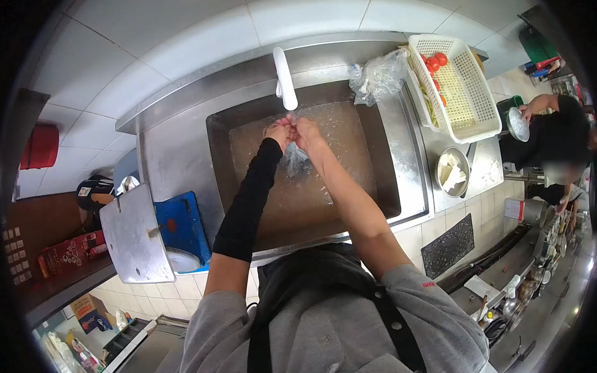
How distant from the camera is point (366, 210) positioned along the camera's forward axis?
0.381m

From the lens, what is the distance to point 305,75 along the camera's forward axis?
62.1cm

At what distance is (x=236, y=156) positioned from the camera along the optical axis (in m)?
0.877

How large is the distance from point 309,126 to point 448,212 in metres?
1.736

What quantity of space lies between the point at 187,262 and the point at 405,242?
171.4 centimetres

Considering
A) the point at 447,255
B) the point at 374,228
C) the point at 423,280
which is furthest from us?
the point at 447,255

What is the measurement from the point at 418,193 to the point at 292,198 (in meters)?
0.533

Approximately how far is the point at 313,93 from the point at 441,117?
0.572 meters

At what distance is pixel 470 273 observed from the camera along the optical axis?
1.214 metres

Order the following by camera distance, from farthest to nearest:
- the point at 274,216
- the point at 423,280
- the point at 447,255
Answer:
the point at 447,255, the point at 274,216, the point at 423,280

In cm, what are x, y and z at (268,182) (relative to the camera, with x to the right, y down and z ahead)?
(-7.0, -1.0, 45.3)

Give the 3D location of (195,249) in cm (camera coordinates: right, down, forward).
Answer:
(-35.6, 21.4, 59.1)

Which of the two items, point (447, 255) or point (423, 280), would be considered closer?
point (423, 280)

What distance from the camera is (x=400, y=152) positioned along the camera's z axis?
0.616 meters

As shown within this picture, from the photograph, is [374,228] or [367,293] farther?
[374,228]

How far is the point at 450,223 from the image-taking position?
1468 millimetres

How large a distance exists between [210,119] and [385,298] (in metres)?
0.748

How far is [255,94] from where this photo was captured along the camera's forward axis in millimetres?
640

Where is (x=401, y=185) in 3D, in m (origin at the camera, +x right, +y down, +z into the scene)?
(0.356, -0.006, 0.616)

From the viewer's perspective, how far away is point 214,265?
312 millimetres

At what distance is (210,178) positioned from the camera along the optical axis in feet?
2.116

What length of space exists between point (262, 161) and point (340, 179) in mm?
183

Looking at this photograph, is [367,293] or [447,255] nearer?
[367,293]
